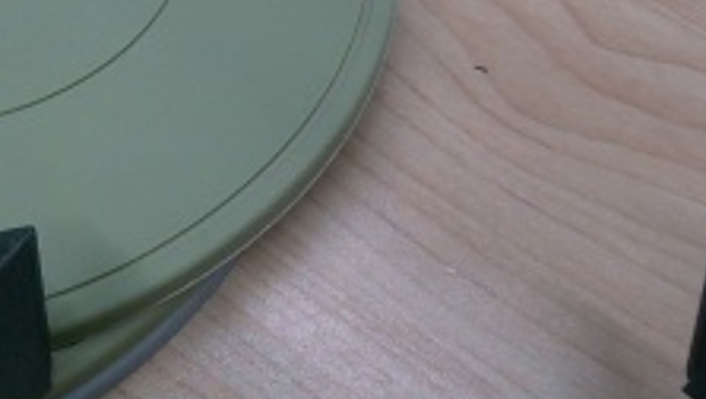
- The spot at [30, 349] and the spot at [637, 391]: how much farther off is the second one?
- about 1.3 inches
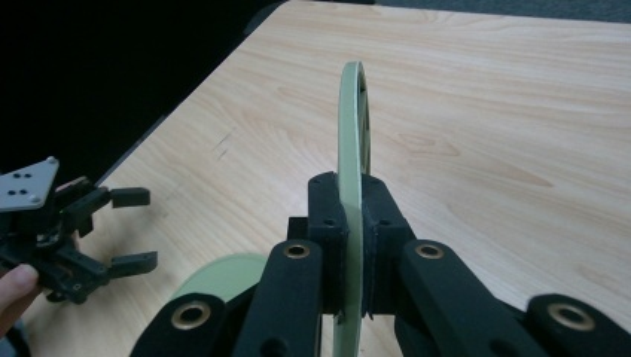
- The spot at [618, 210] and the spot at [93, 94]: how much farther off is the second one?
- about 25.5 inches
